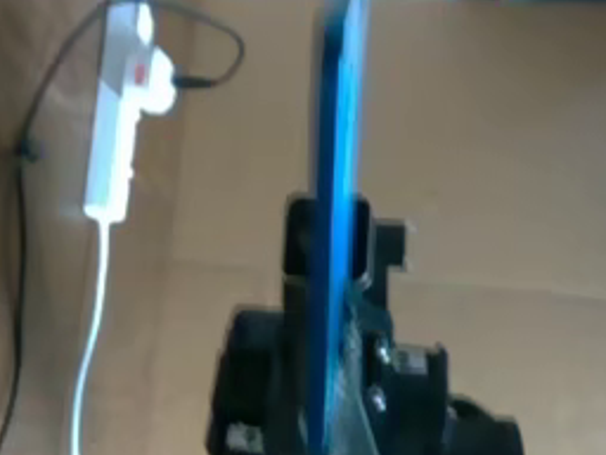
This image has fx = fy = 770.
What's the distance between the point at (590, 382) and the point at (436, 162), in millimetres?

367mm

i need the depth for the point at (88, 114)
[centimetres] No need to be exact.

66cm

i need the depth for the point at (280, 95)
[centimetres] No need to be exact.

113cm

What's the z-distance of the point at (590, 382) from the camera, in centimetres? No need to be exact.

106cm

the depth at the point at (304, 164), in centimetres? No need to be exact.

112cm

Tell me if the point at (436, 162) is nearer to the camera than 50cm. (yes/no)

no

